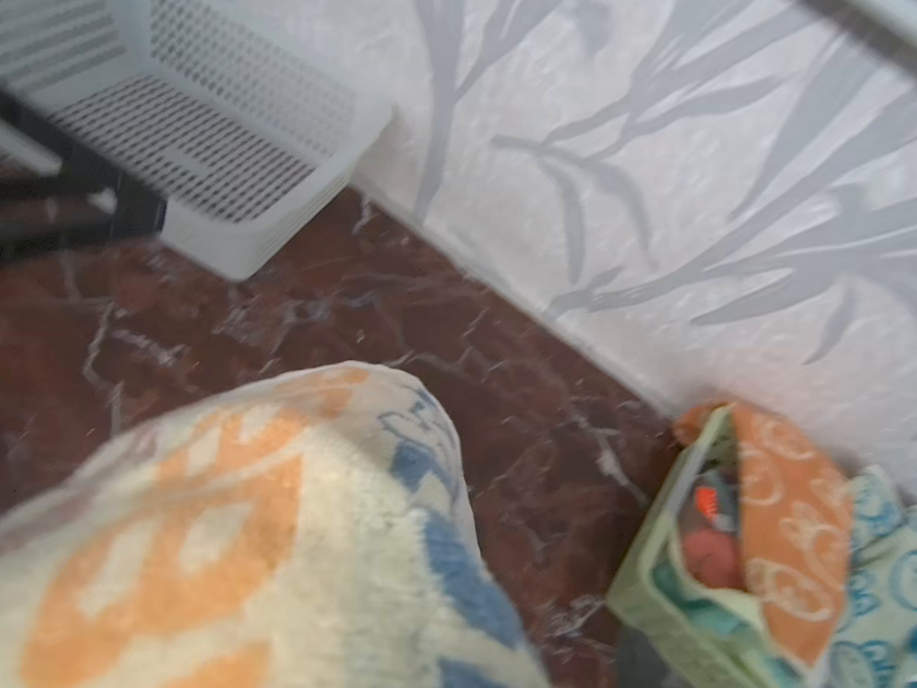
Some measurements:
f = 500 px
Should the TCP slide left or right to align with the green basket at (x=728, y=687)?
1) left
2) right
2
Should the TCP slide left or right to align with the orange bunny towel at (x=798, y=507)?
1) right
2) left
1
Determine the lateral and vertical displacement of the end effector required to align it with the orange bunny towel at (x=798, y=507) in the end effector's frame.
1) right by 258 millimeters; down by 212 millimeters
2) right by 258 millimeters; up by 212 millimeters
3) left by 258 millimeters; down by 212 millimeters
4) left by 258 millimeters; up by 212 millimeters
1
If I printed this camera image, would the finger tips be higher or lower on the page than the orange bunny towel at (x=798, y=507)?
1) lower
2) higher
1
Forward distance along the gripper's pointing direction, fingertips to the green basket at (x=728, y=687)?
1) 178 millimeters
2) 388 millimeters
1
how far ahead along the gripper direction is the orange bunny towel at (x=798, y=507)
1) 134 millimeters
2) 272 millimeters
2
